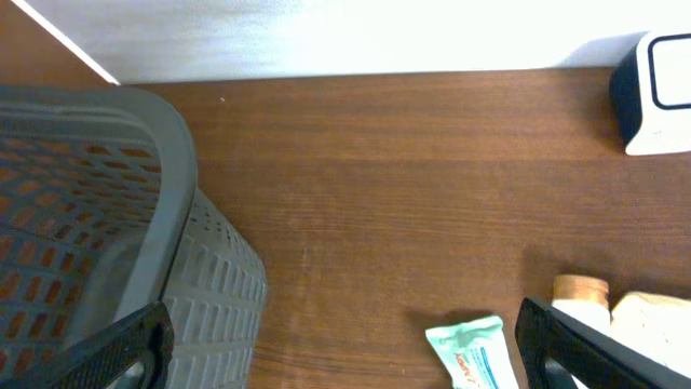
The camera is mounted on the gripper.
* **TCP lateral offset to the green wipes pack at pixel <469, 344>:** Right by 12.6 cm
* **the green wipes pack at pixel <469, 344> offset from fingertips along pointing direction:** 18.5 cm
